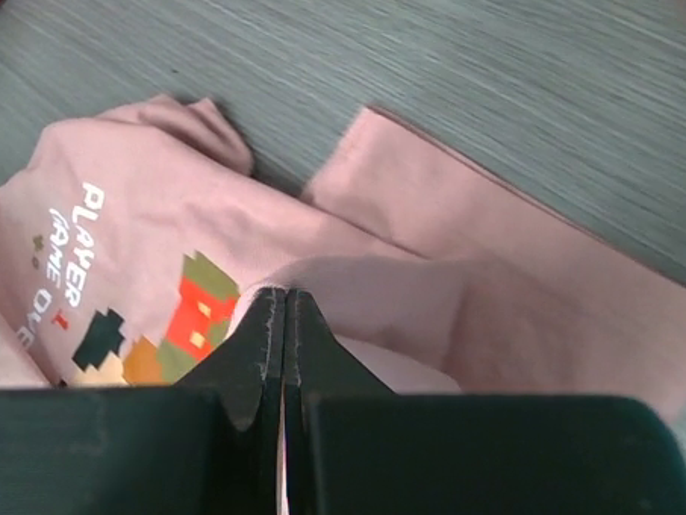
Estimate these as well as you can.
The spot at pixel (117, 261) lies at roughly 0.315 m from the camera.
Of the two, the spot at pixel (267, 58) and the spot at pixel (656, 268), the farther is the spot at pixel (267, 58).
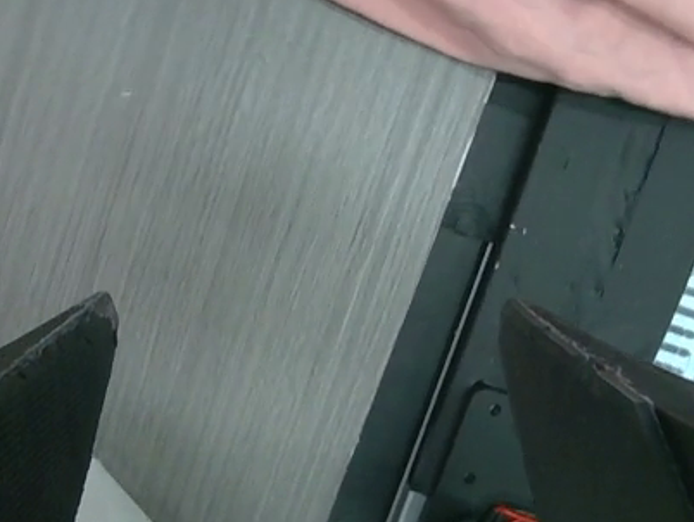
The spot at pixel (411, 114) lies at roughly 0.346 m from the camera.
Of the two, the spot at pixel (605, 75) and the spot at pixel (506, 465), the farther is the spot at pixel (506, 465).
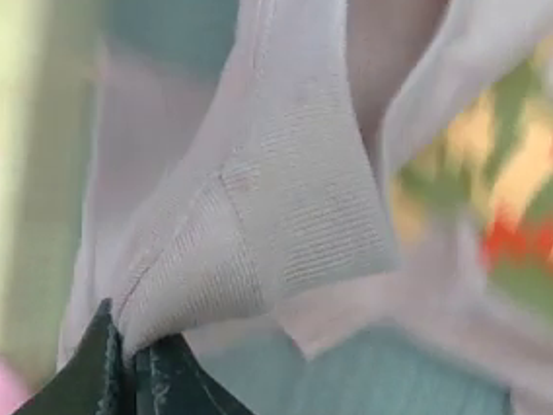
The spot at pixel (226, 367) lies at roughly 0.345 m from the camera.
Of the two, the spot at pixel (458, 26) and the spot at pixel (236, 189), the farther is the spot at pixel (458, 26).
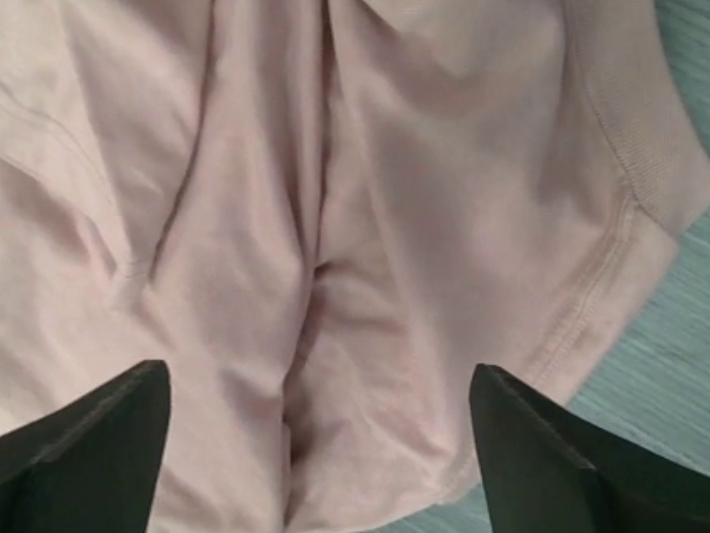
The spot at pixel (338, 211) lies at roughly 0.227 m from the camera.
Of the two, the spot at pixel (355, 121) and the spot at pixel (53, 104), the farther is the spot at pixel (53, 104).
